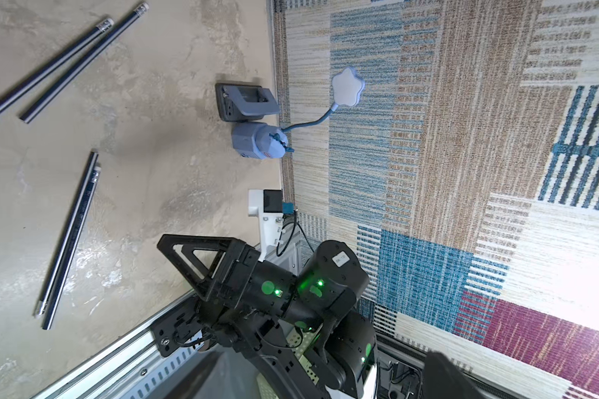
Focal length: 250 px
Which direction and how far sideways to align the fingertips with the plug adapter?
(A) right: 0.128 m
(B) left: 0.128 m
B
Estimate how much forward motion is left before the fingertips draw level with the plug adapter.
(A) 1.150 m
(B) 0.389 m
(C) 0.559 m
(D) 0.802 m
B
